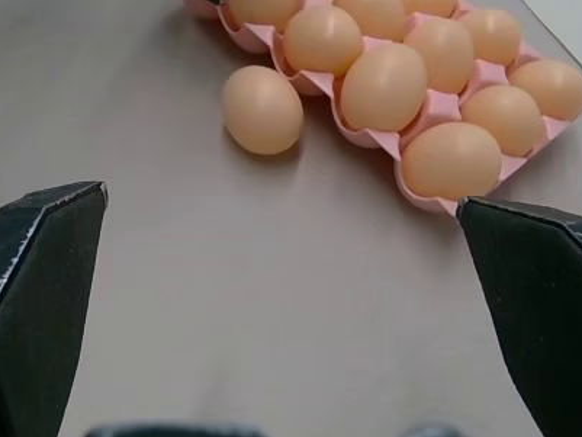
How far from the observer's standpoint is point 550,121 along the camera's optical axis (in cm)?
30.6

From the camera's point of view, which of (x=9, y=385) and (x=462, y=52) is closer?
(x=9, y=385)

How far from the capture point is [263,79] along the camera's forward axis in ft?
0.901

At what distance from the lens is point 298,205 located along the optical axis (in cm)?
27.3

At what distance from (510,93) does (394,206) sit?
0.079 meters

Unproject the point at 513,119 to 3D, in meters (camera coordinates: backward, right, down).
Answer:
(-0.277, 0.105, -0.047)

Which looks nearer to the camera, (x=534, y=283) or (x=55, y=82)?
(x=534, y=283)

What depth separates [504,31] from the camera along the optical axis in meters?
0.314

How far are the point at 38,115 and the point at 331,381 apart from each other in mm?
187

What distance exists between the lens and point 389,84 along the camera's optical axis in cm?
26.5

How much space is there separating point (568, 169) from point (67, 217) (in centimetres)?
30.3

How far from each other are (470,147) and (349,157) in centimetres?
6.5

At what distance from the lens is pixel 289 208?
0.270 m

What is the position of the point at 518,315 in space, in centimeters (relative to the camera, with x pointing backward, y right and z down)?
(-8.9, 3.3, 1.4)

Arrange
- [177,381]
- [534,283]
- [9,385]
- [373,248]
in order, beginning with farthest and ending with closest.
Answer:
1. [373,248]
2. [177,381]
3. [534,283]
4. [9,385]

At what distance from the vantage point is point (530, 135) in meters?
0.284

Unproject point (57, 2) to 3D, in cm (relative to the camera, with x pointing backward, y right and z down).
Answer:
(-33.1, -14.2, -13.2)

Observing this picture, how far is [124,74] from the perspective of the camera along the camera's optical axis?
0.303 meters

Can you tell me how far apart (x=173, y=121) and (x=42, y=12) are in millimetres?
118

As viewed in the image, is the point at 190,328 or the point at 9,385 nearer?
the point at 9,385

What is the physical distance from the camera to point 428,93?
0.945 ft

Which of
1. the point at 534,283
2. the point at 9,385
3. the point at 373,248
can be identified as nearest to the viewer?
the point at 9,385
